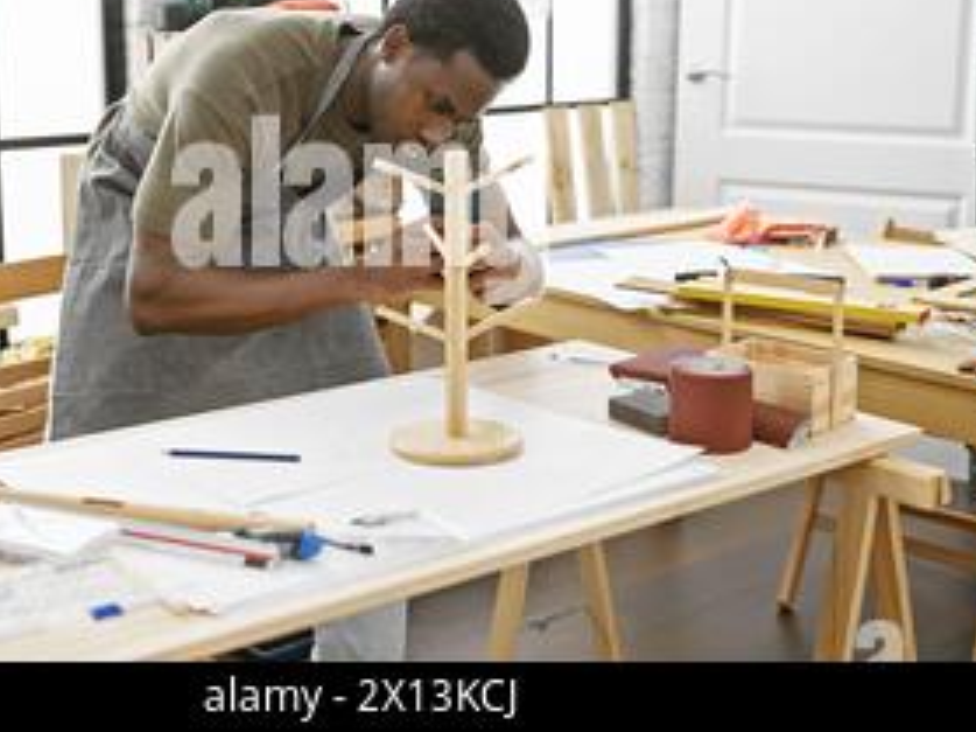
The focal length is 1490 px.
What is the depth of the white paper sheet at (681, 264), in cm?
279.7
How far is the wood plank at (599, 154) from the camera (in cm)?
435.9
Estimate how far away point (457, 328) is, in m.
1.73
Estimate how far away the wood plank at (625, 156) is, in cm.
452.3
